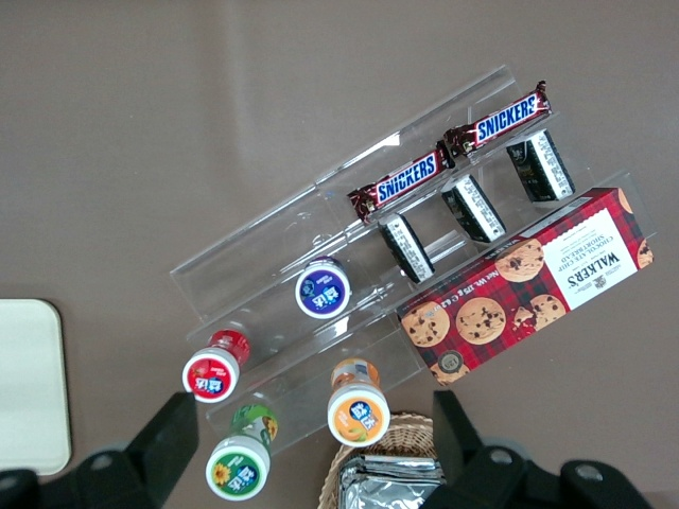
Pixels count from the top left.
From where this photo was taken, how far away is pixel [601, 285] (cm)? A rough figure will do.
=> 41 cm
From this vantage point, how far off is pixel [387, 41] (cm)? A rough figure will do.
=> 54 cm
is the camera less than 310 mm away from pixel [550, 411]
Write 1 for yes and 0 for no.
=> 0
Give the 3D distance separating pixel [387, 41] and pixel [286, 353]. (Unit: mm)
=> 434 mm
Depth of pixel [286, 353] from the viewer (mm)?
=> 585 mm
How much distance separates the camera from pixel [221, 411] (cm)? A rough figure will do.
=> 51 cm
